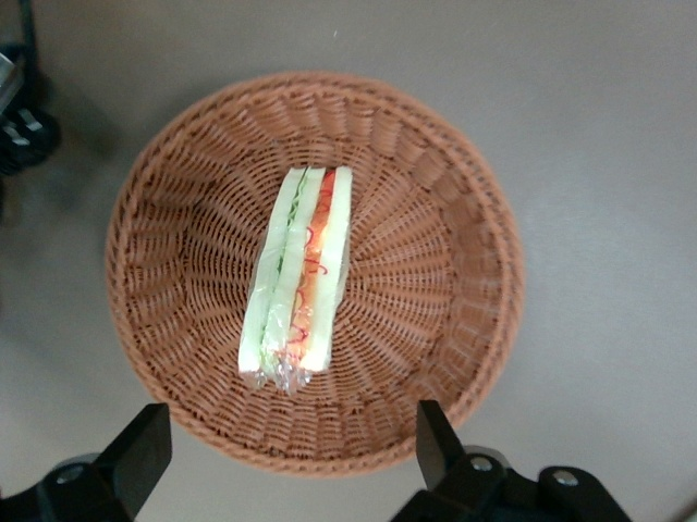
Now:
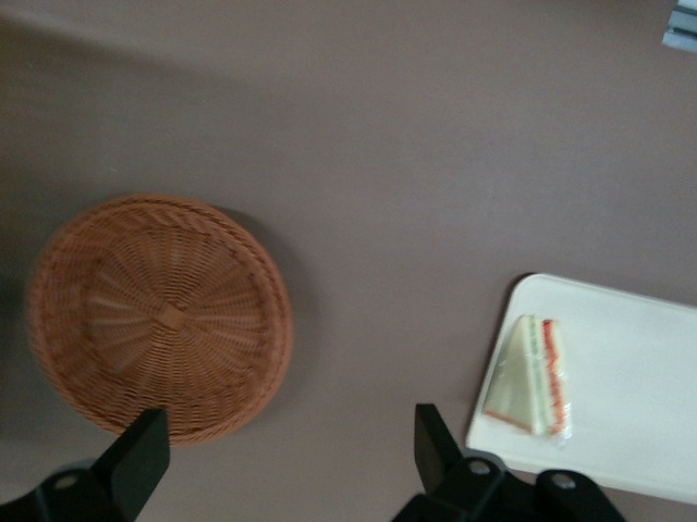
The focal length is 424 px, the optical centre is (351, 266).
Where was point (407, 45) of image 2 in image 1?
out of view
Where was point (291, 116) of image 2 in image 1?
[625, 77]
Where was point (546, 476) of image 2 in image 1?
on the gripper
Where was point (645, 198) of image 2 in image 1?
out of view
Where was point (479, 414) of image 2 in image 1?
out of view
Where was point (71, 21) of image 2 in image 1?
out of view
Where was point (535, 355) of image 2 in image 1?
out of view
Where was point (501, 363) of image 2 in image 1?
out of view
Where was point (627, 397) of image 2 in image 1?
out of view
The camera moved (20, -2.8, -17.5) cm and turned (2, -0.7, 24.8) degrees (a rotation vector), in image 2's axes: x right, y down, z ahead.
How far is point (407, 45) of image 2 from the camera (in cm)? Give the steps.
In image 1: out of view, so can't triangulate
Estimated depth: about 47.8 cm
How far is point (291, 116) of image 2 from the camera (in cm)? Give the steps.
In image 1: (625, 77)
Lens distortion: small
Without the rotation = (625, 77) rotated by (-2, 0.7, -24.8) degrees = (526, -4)
Shift in x = 526 - 291 = 235 px
Pixels from centre = 526 - 351 = 175 px
Depth = (focal length * move right - pixels from centre * move ahead) / shift = (424 * 20 - 175 * (-17.5)) / 235 = (8480 - (-3062.5)) / 235 = 11542.5 / 235 = 49.1 cm
